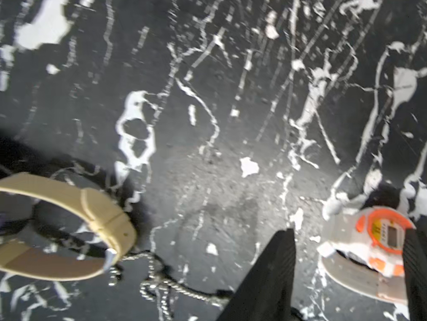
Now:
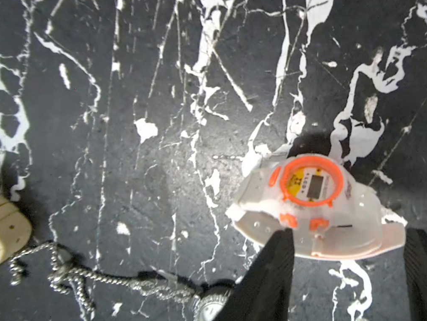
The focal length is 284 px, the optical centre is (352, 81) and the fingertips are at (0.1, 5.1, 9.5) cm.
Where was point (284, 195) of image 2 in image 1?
[373, 241]
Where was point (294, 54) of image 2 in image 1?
[379, 123]
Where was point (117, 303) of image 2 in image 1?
[193, 317]
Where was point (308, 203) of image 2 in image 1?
[391, 250]
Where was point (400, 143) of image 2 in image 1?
out of view
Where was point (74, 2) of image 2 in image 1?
[213, 59]
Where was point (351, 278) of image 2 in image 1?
out of view
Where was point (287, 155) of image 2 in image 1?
[363, 205]
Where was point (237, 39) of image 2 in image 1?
[336, 105]
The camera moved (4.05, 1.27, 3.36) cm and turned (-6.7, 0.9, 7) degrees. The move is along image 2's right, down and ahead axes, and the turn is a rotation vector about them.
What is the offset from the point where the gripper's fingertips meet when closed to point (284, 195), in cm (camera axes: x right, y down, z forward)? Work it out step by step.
Match in image 1: (373, 241)
Lens distortion: small
Without the rotation = (373, 241) rotated by (6.7, -0.9, -7) degrees = (384, 196)
Parallax in x = 384 - 284 = 100 px
Pixels from centre = 384 - 352 = 32 px
Depth = (focal length · move right - pixels from centre · move ahead) / parallax = (284 · 4.05 - 32 · 3.36) / 100 = (1150.2 - 107.52) / 100 = 1042.68 / 100 = 10.4 cm
Right of the camera ≈ -2.5 cm
Down from the camera ≈ 3.9 cm
Offset = (right, down, depth) - fingertips = (-2.5, 3.9, 10.4) - (0.1, 5.1, 9.5) = (-2.6, -1.2, 0.9) cm
Between the fingers? maybe
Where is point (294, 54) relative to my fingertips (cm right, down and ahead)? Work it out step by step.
Match in image 1: (379, 123)
Lens distortion: small
Without the rotation = (379, 123) rotated by (6.7, -0.9, -7) degrees = (377, 86)
Parallax in x = 377 - 294 = 83 px
Pixels from centre = 377 - 352 = 25 px
Depth = (focal length · move right - pixels from centre · move ahead) / parallax = (284 · 4.05 - 25 · 3.36) / 83 = (1150.2 - 84) / 83 = 1066.2 / 83 = 12.8 cm
Right of the camera = (x - centre x) · depth / focal length = (294 - 352) · 12.8 / 284 = -2.6 cm
Down from the camera = (y - centre y) · depth / focal length = (54 - 81) · 12.8 / 284 = -1.2 cm
Offset = (right, down, depth) - fingertips = (-2.6, -1.2, 12.8) - (0.1, 5.1, 9.5) = (-2.7, -6.3, 3.3) cm
Between the fingers? no
